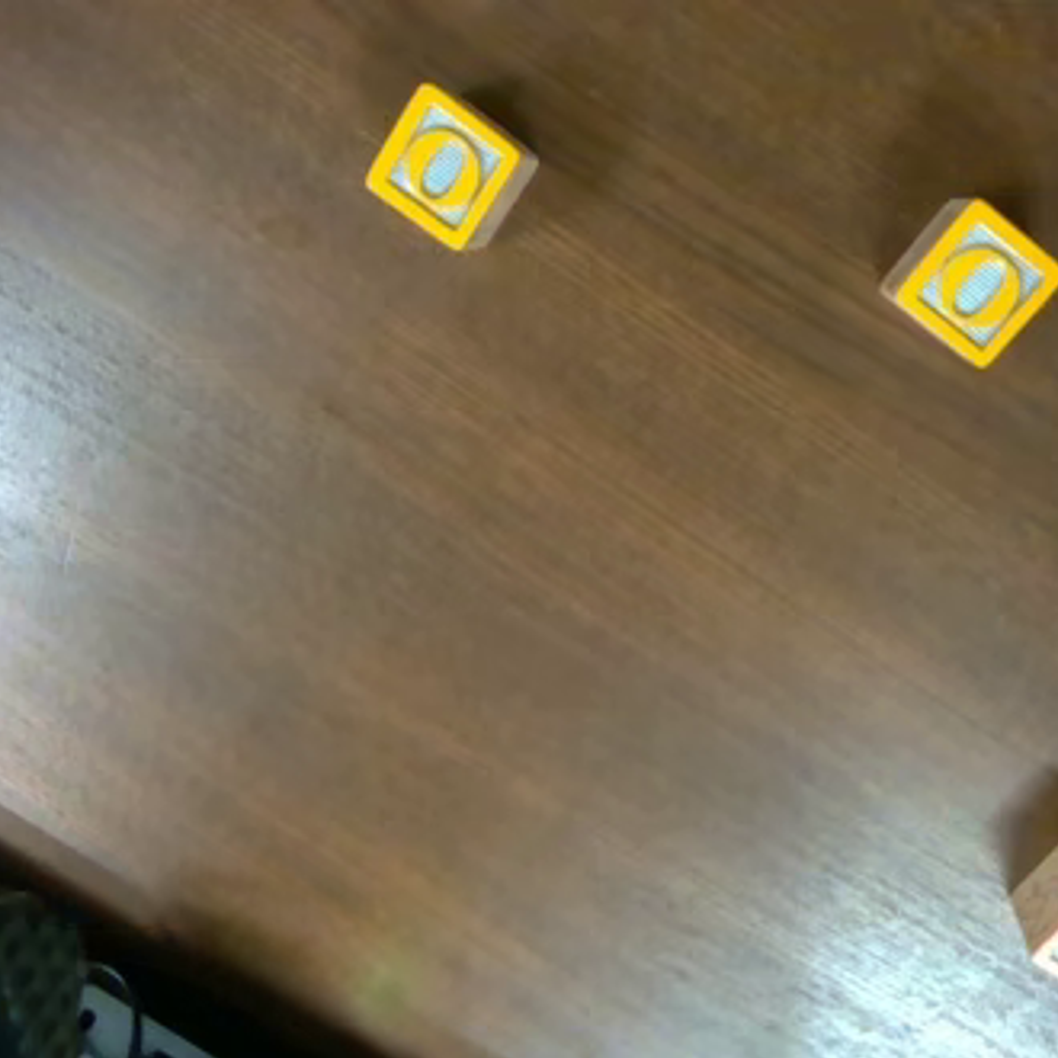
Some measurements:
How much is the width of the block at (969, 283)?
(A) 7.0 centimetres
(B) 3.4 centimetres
(B)

